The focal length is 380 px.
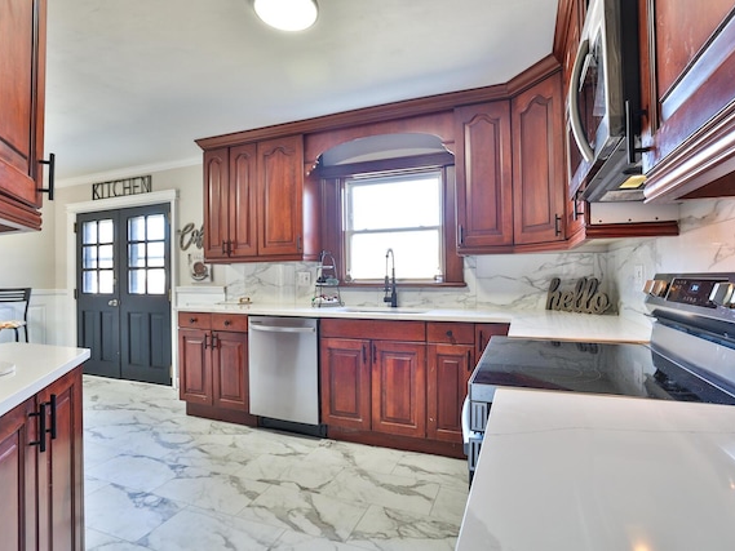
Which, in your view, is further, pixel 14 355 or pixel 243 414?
pixel 243 414

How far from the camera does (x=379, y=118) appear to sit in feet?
9.18

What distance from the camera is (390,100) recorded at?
267 cm

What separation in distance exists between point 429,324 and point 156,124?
8.77 ft

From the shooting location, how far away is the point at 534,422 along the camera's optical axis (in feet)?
2.16

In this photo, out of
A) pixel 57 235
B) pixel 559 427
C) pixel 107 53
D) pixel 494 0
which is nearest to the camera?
pixel 559 427

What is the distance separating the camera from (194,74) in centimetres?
236

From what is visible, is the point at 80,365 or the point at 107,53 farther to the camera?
the point at 107,53

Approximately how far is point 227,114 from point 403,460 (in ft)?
9.00

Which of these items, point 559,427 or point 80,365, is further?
point 80,365

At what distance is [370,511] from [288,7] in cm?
236

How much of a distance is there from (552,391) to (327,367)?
6.59 ft

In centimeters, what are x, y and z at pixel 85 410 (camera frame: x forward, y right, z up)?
(339, -243, -117)

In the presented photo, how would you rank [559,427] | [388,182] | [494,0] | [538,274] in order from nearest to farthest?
[559,427], [494,0], [538,274], [388,182]

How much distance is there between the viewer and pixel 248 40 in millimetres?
2021

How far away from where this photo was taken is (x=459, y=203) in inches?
102

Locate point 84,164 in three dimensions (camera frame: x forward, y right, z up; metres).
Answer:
(4.15, -2.98, 1.17)

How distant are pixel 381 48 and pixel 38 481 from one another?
2.27 meters

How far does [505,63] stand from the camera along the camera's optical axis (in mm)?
2216

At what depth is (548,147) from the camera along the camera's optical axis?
7.30 ft

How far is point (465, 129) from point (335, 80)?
91 cm

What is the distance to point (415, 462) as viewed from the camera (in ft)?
7.73

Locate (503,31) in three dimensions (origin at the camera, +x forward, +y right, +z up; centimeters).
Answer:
(193, 69, 124)
